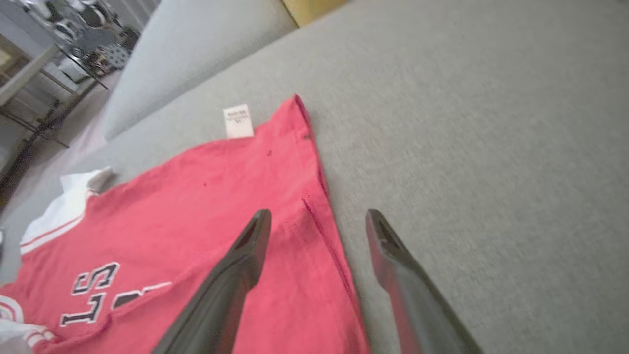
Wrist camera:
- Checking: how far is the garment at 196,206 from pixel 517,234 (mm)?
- 252 mm
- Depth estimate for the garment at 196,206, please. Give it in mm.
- 234 mm
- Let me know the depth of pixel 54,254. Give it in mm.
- 289 mm
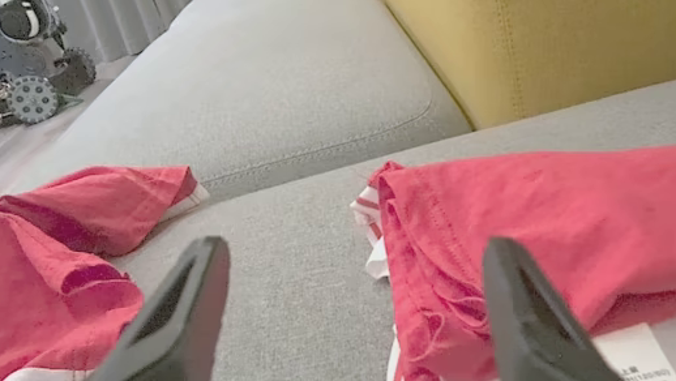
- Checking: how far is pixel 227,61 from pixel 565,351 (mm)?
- 900 mm
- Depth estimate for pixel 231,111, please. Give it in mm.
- 744 mm
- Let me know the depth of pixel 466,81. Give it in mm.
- 695 mm
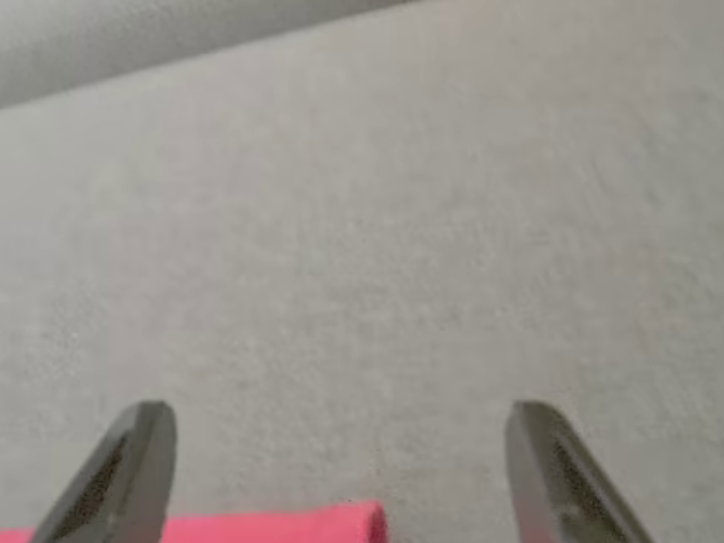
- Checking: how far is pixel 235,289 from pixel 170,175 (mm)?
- 83 mm
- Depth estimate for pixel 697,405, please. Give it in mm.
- 227 mm
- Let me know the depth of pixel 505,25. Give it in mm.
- 386 mm
